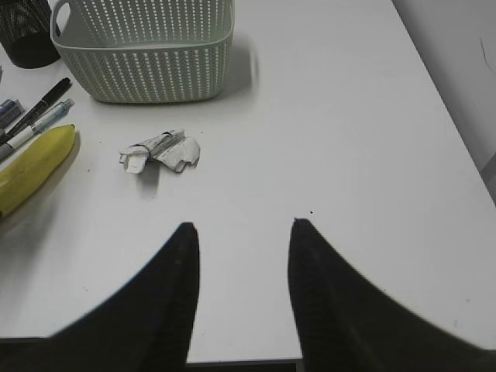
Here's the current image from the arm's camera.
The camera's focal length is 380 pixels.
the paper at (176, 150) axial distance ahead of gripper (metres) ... 0.31
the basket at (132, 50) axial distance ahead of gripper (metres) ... 0.33
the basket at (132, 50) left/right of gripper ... left
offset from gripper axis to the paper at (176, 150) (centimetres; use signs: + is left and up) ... [7, -8]
